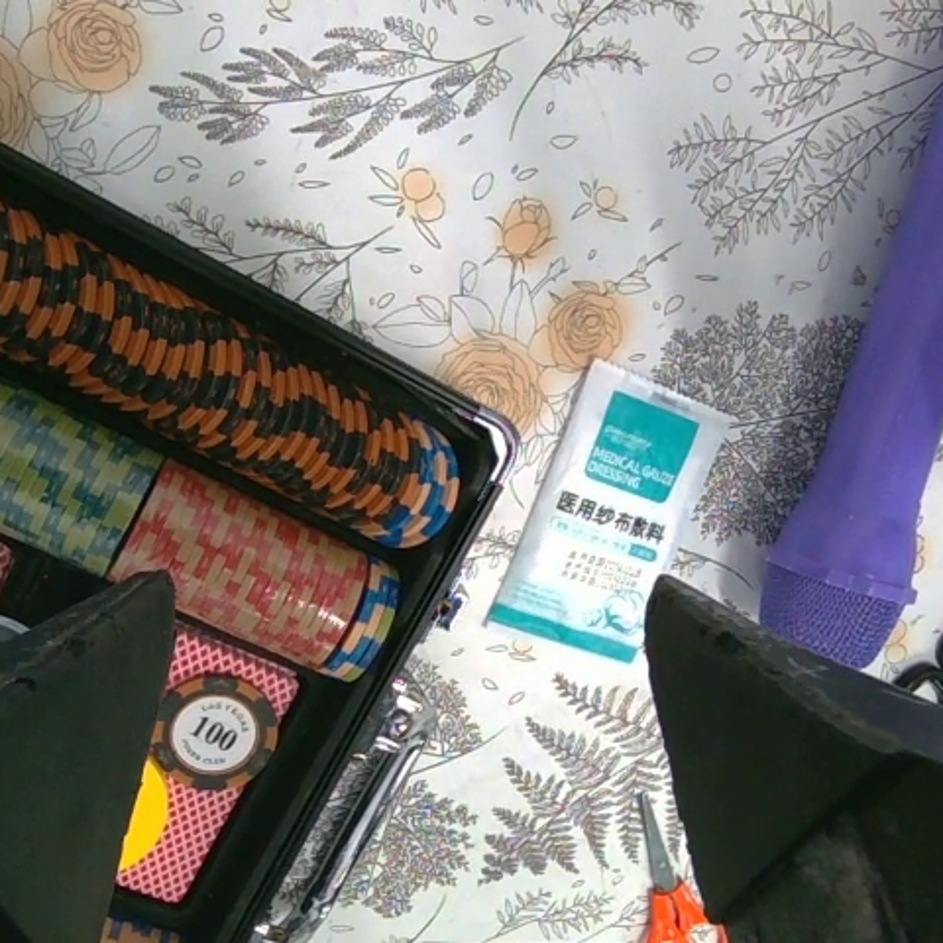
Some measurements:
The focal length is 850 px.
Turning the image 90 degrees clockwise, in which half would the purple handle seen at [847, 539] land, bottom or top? bottom
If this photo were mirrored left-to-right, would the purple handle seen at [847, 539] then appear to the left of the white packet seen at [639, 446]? yes
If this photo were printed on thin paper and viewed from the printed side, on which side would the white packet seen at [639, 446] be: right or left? right
